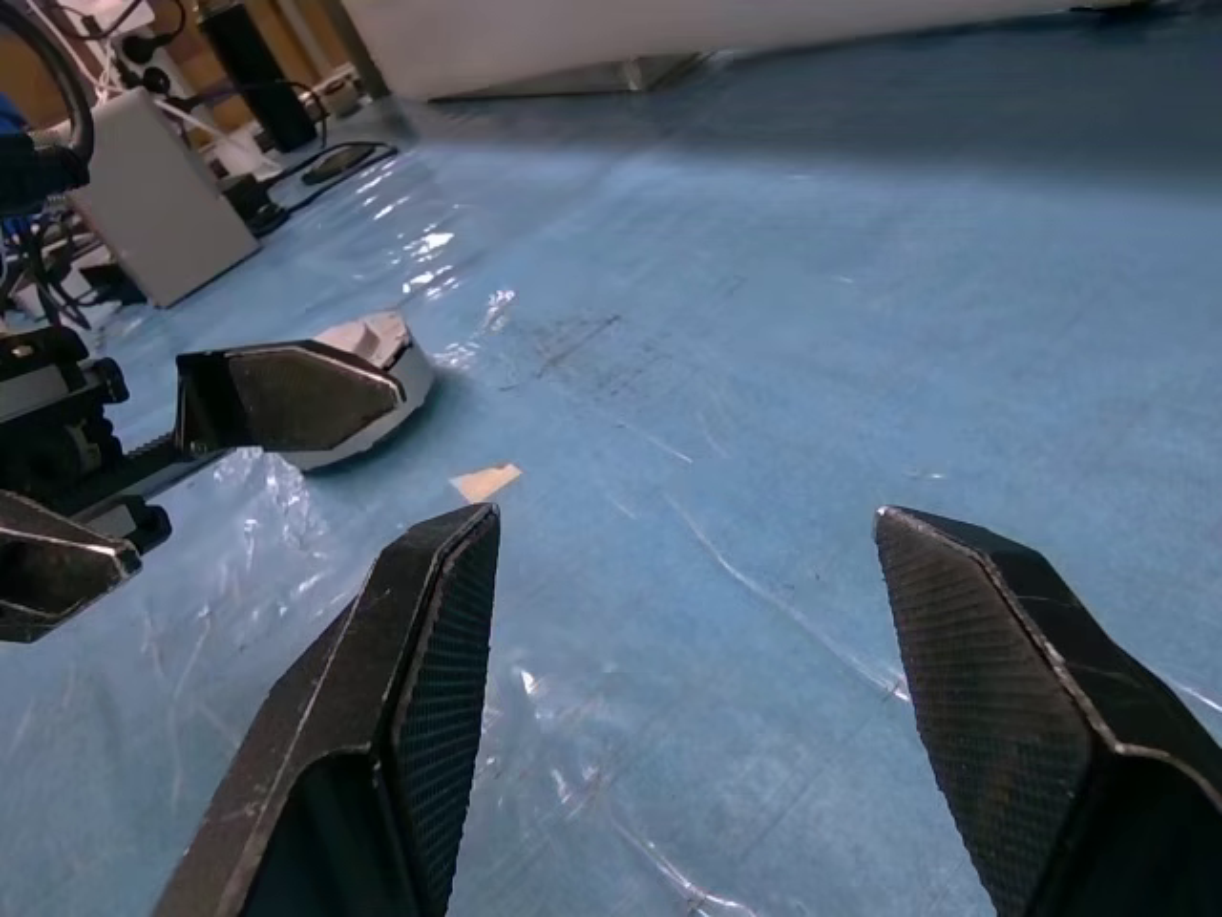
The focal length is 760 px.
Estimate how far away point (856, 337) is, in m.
0.301
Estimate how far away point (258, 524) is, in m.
0.359
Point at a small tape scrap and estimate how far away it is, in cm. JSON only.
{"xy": [482, 484], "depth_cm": 31.9}
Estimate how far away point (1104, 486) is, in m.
0.206
